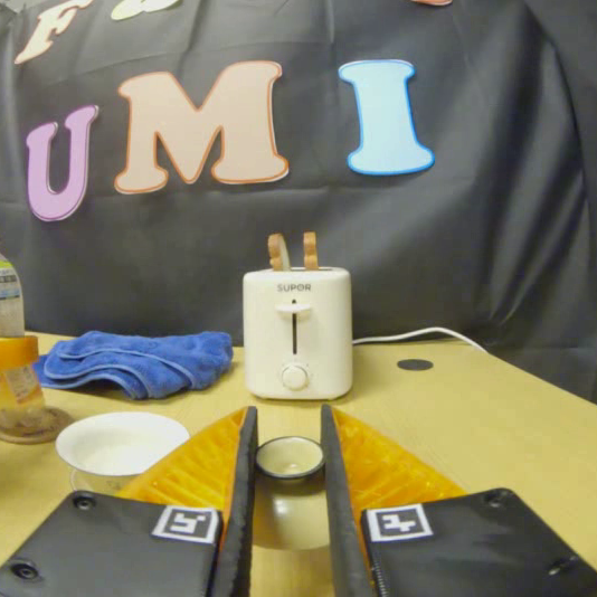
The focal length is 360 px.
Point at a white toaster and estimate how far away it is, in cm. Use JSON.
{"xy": [294, 300], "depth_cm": 41.9}
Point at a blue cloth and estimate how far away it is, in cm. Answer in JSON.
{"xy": [154, 367], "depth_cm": 43.1}
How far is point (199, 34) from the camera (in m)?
0.747
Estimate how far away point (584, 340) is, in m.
0.659
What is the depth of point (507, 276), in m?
0.675
